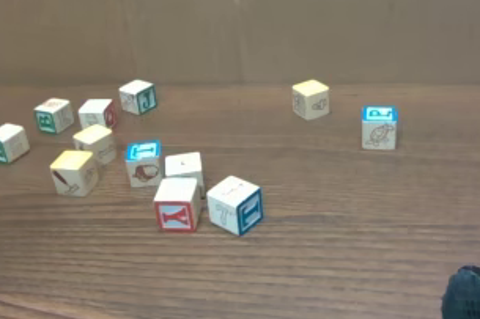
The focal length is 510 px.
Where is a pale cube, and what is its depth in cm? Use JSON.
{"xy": [235, 194], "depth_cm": 39.0}
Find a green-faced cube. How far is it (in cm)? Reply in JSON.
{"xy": [137, 95], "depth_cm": 59.5}
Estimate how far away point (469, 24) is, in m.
0.549
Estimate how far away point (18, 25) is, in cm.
73.1
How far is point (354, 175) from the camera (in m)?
0.443
